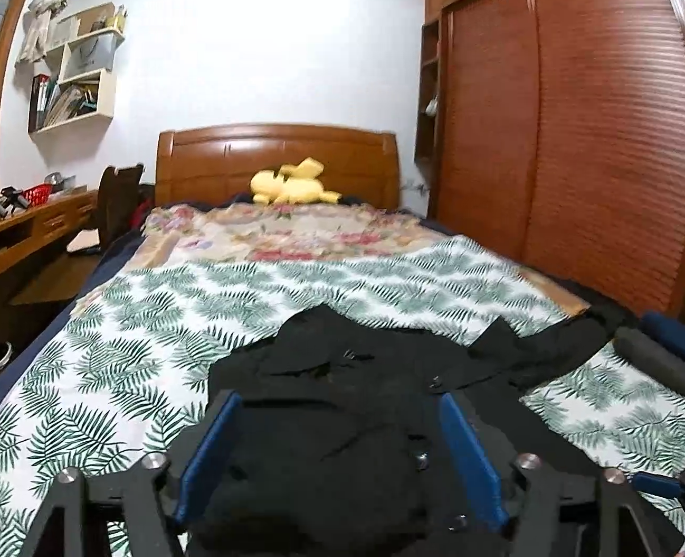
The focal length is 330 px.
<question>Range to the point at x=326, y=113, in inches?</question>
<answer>Approximately 71.1 in</answer>
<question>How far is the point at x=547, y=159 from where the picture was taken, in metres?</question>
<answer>Approximately 0.961 m</answer>
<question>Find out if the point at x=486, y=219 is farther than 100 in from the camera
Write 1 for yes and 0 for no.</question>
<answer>0</answer>
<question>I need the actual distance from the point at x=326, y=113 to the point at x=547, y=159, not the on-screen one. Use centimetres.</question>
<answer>Approximately 130.7 cm</answer>
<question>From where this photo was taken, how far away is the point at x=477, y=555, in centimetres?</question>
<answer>Approximately 19.0 cm</answer>
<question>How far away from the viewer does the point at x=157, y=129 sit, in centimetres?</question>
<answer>Approximately 154.2 cm</answer>
